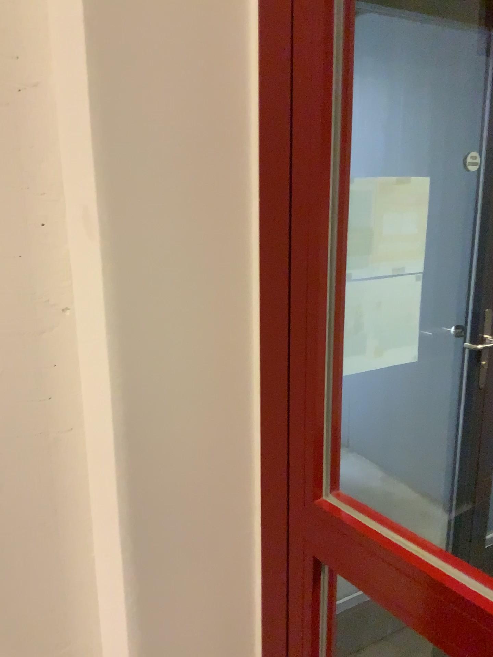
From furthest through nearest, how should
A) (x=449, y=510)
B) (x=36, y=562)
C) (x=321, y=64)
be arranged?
(x=449, y=510)
(x=36, y=562)
(x=321, y=64)

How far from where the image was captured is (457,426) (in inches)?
76.4

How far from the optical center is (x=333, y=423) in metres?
0.84

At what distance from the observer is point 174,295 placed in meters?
0.78

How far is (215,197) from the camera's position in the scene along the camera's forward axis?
2.60 ft

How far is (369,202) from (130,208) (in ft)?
3.65

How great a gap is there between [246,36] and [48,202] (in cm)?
37

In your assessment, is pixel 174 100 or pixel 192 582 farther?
pixel 192 582

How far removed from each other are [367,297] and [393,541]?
1.08 m

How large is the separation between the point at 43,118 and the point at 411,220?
1280mm

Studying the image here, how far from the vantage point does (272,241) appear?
0.82 metres

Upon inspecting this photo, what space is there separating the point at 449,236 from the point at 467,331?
0.82 ft

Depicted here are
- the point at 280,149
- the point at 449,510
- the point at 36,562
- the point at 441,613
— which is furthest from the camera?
the point at 449,510

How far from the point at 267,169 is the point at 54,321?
379 mm

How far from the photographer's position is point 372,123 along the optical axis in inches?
116

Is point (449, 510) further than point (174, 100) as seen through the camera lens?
Yes

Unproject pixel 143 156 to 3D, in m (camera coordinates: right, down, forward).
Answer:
(-0.13, -0.22, 0.71)

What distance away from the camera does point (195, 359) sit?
2.70ft

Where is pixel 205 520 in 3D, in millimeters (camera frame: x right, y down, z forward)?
(-65, 326, 888)

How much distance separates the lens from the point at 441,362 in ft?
4.66

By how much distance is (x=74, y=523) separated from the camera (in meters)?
0.85

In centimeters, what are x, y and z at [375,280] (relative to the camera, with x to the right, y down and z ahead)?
(40, -13, 170)

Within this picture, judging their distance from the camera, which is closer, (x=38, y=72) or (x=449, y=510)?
(x=38, y=72)
